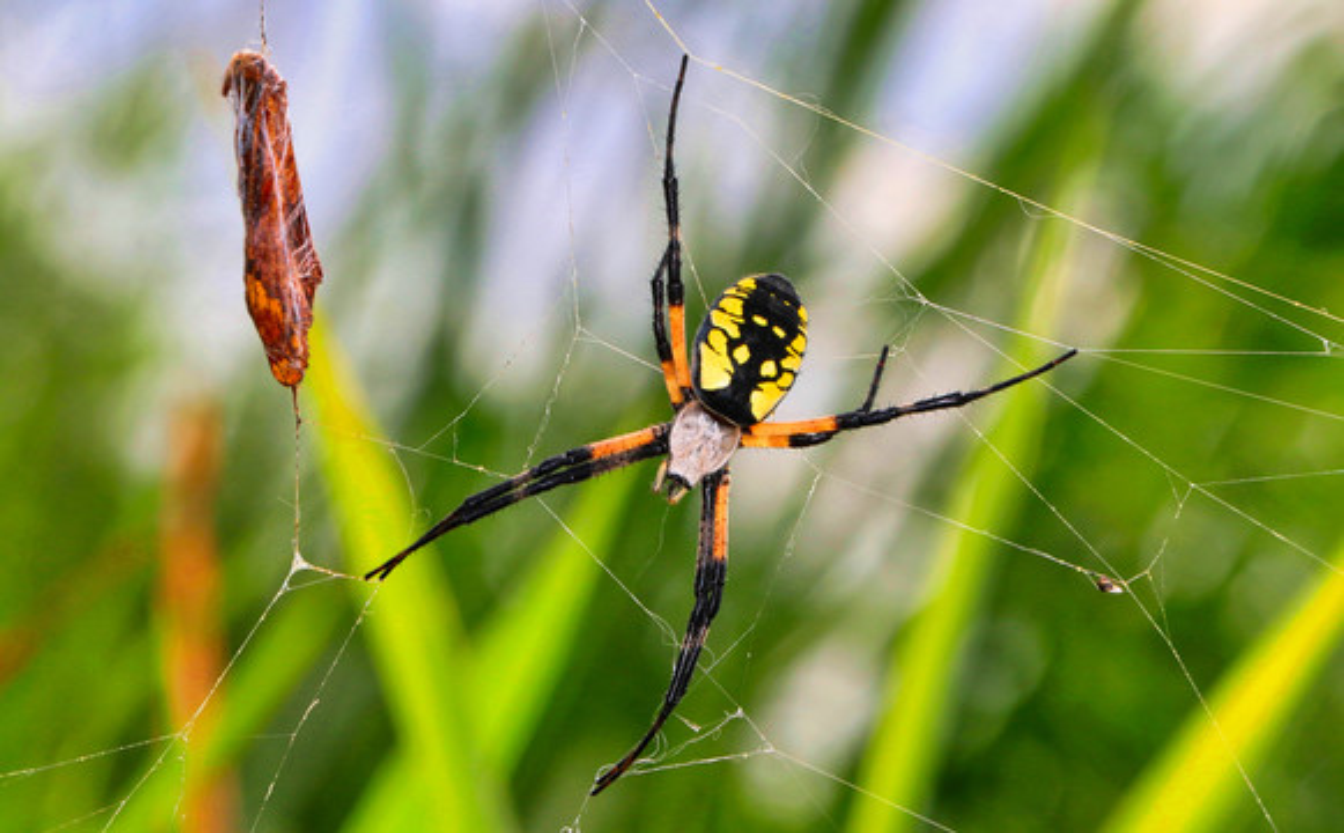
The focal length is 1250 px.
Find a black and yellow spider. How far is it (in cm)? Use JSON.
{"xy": [699, 424], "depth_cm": 12.6}
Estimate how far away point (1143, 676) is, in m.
0.106
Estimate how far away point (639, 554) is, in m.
0.123
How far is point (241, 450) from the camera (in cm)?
12.0
